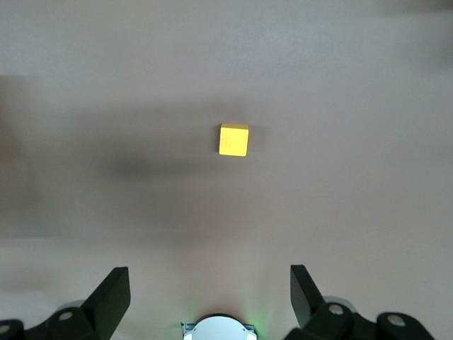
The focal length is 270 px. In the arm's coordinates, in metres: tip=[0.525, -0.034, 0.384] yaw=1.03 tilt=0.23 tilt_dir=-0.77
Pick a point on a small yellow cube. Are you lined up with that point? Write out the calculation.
Small yellow cube: at (233, 134)
Going straight down, the gripper lands at: (229, 141)
Gap right in the image ≈ 0.007 m
Gap up in the image ≈ 0.012 m
Image right, in the arm's axes = (cos(yaw), sin(yaw)) = (cos(1.03), sin(1.03)) = (0.515, 0.857)
Image up, in the arm's axes = (-sin(yaw), cos(yaw)) = (-0.857, 0.515)
Move = gap right · image right + gap up · image up = 0.007 · (0.515, 0.857) + 0.012 · (-0.857, 0.515) = (-0.007, 0.012) m
Target = tip + move = (0.525, -0.034) + (-0.007, 0.012) = (0.518, -0.022) m
Distance to move = √((-0.007)² + 0.012²) = 0.014 m
Lined up (within 0.02 m)? 0.014 < 0.02, so yes
